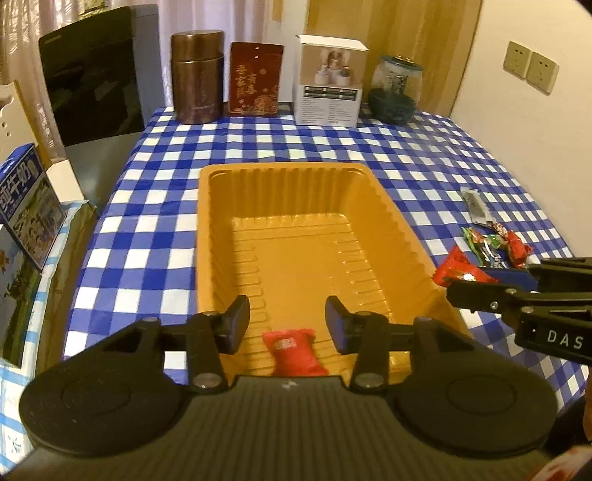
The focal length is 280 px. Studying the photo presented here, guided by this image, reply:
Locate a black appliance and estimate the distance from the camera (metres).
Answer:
(93,78), 0.515 metres

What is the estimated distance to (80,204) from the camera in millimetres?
715

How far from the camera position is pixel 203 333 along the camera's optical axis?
0.276 feet

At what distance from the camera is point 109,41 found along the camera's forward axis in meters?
0.459

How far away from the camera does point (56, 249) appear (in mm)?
583

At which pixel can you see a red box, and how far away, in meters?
(255, 80), 0.497 meters

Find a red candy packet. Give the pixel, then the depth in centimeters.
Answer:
(294,350), 20.9 centimeters

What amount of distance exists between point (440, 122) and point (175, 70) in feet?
2.351

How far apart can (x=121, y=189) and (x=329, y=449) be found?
1.399ft

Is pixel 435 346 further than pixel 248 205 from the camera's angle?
No

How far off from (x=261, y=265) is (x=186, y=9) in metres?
1.413

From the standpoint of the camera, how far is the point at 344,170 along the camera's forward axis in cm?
34.4

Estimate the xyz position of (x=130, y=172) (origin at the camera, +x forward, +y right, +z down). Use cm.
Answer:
(38.9, -25.7, -9.9)

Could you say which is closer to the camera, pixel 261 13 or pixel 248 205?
pixel 248 205

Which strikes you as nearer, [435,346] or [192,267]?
[435,346]

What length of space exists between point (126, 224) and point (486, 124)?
34.39 inches

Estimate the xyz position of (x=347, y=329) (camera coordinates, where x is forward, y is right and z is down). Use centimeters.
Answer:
(10.1, 2.3, 3.7)

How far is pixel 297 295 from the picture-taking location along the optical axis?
27.9cm

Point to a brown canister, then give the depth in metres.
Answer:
[198,78], 0.458 metres

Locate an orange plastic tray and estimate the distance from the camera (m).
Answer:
(207, 237), 0.233 m

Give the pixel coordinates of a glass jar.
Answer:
(396, 91)

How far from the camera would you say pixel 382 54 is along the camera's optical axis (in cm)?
56.8

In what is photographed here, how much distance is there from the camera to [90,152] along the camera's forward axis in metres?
0.670
